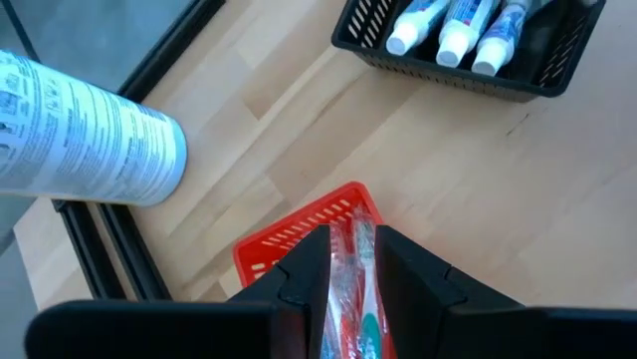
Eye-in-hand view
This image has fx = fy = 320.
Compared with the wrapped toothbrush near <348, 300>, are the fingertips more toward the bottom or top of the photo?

Top.

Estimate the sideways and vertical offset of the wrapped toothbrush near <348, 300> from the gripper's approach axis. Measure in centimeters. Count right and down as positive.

(0.8, 9.4)

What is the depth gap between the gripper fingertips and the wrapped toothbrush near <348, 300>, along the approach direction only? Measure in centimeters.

8.2

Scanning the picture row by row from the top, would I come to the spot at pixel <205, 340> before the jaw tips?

No.

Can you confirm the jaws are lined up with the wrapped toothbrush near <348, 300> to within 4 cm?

No.

